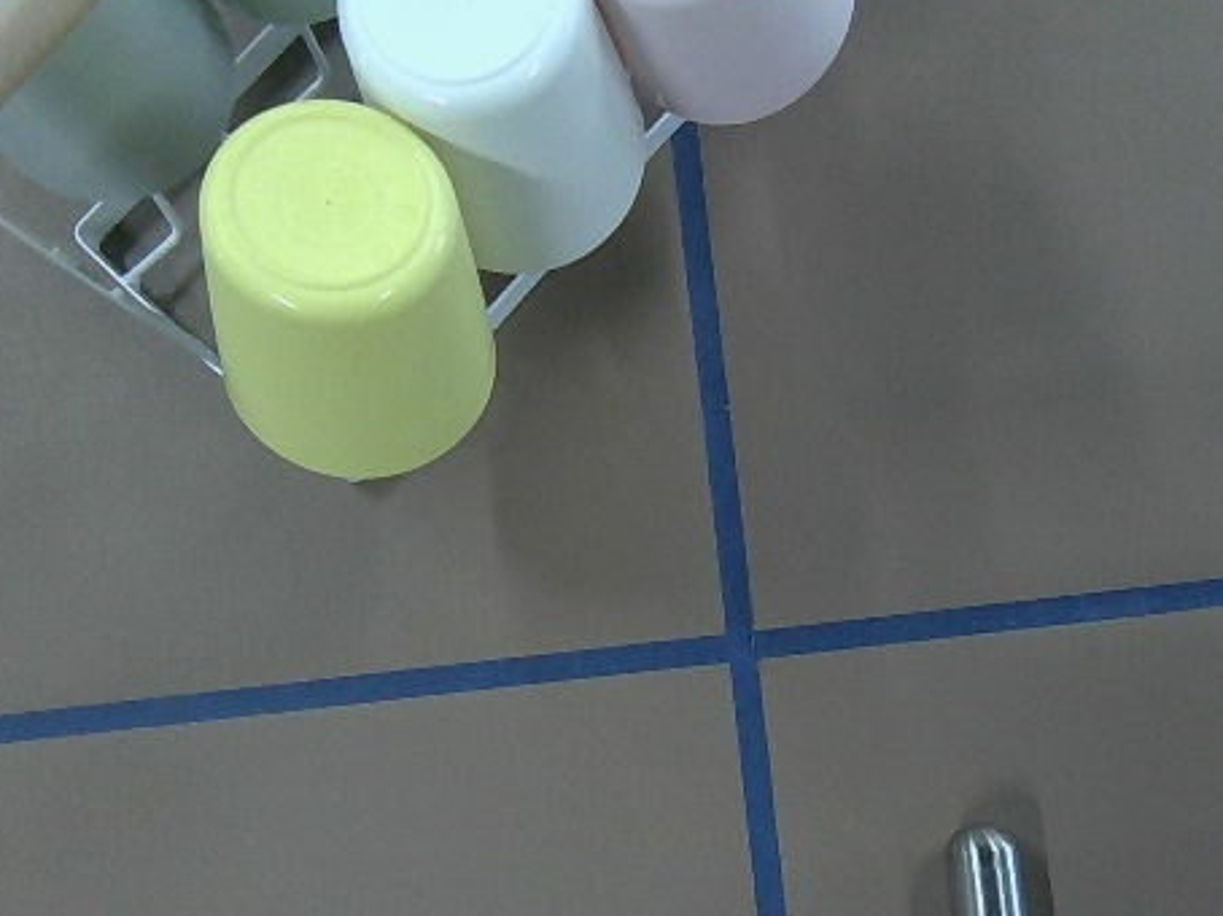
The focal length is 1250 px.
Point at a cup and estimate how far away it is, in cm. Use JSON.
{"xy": [354, 338], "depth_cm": 29.2}
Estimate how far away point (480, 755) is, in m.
0.429
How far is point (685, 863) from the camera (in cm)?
42.5
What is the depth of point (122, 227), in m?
0.444
